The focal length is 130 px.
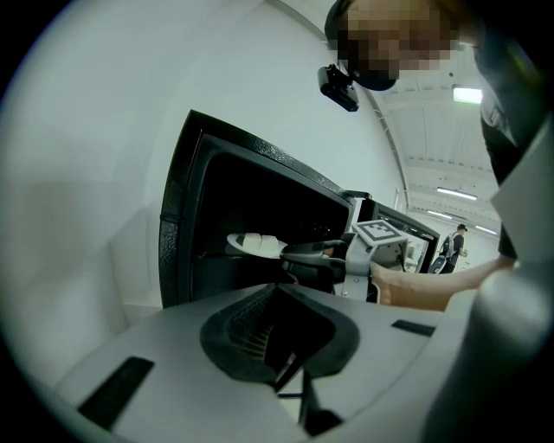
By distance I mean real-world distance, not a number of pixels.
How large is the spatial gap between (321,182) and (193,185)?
0.626 feet

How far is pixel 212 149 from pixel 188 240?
0.318 feet

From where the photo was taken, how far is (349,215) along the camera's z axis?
0.300 metres

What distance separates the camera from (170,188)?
0.334 ft

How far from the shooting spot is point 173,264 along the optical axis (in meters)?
0.116

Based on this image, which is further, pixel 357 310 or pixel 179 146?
pixel 179 146

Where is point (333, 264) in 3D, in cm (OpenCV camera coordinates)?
(7.7, 5.8, 16.5)

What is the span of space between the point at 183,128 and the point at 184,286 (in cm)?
17.1

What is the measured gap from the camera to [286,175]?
6.72 inches

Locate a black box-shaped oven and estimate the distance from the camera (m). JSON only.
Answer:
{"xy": [180, 252], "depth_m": 0.119}

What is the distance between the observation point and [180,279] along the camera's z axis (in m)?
0.122

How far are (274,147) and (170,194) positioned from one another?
0.424 feet

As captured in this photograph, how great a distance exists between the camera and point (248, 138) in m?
0.130

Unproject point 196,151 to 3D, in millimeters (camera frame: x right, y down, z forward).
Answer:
(-78, -67, 105)

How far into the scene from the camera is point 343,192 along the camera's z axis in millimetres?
264

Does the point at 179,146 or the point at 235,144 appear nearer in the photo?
the point at 179,146

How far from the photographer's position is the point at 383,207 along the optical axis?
263 millimetres
